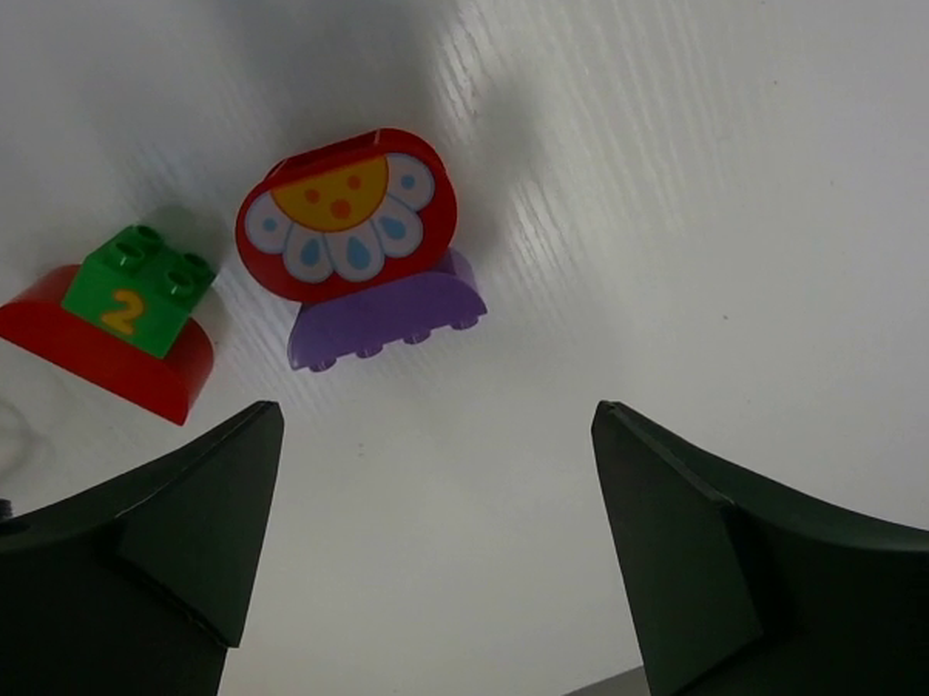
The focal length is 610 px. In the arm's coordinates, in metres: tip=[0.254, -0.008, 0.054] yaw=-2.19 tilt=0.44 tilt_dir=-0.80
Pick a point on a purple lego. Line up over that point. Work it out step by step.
Purple lego: pixel (406, 309)
Going straight down, the gripper lands at: (424, 342)
Gap right in the picture ≈ -0.004 m
Gap up in the picture ≈ 0.013 m
Picture right, in the arm's axes = (cos(yaw), sin(yaw)) = (cos(-2.19), sin(-2.19)) = (-0.580, -0.814)
Picture up, in the arm's axes = (-sin(yaw), cos(yaw)) = (0.814, -0.580)
Move = gap right × picture right + gap up × picture up = -0.004 × (-0.580, -0.814) + 0.013 × (0.814, -0.580) = (0.013, -0.004) m
New position = tip + move = (0.254, -0.008) + (0.013, -0.004) = (0.267, -0.012) m
Length of the move = √(0.013² + (-0.004)²) = 0.014 m
Lined up already (within 0.02 m)? 0.014 < 0.02, so yes
